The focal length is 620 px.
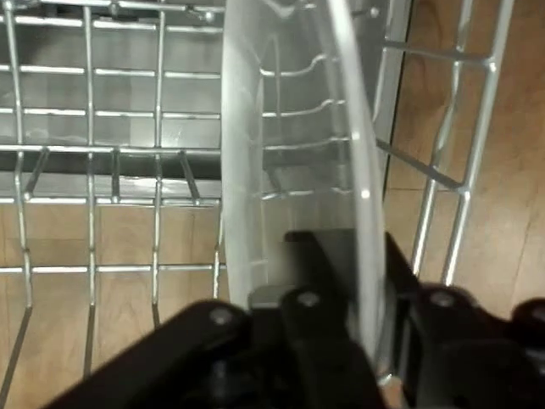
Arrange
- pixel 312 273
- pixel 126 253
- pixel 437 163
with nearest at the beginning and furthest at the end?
pixel 312 273
pixel 437 163
pixel 126 253

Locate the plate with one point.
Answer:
[291,113]

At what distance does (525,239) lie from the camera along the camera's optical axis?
114.3 centimetres

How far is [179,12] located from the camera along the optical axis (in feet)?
1.117

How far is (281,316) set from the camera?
0.406 feet

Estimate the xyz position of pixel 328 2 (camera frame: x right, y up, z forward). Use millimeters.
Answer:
(12, 44, 136)

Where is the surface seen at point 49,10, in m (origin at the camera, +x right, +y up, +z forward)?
(-0.124, 0.107, 0.339)

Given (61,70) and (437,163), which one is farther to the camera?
(61,70)

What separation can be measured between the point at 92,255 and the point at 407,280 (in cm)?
30.2

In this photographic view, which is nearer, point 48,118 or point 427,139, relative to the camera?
point 48,118

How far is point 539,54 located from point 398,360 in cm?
101.9

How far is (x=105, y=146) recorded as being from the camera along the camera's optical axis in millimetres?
371

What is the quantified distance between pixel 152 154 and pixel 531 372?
0.315 m

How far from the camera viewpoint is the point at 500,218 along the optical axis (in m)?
1.120

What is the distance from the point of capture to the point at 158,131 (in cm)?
38.0

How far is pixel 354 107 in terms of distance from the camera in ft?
0.448

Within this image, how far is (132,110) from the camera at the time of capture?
379 millimetres

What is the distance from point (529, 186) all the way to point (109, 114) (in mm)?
912
